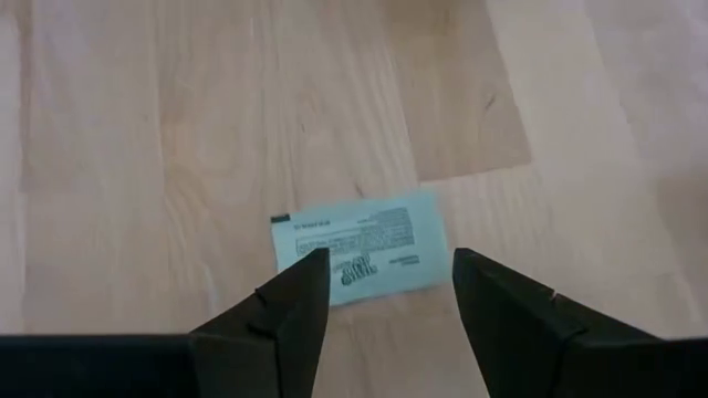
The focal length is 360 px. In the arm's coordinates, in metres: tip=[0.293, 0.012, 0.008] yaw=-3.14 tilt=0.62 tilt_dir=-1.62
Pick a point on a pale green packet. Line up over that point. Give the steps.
Pale green packet: at (382, 233)
Going straight down, the gripper lands at: (383, 265)
Gap right in the image ≈ -0.001 m
Gap up in the image ≈ 0.012 m
Image right, in the arm's axes = (cos(yaw), sin(yaw)) = (cos(-3.14), sin(-3.14)) = (-1.000, -0.002)
Image up, in the arm's axes = (-sin(yaw), cos(yaw)) = (0.002, -1.000)
Move = gap right × image right + gap up × image up = -0.001 × (-1.000, -0.002) + 0.012 × (0.002, -1.000) = (0.001, -0.012) m
Goal = tip + move = (0.293, 0.012) + (0.001, -0.012) = (0.294, 0.000) m
Distance to move = √(0.001² + (-0.012)²) = 0.012 m
Lined up to begin with (within 0.02 m)? 0.012 < 0.02, so yes
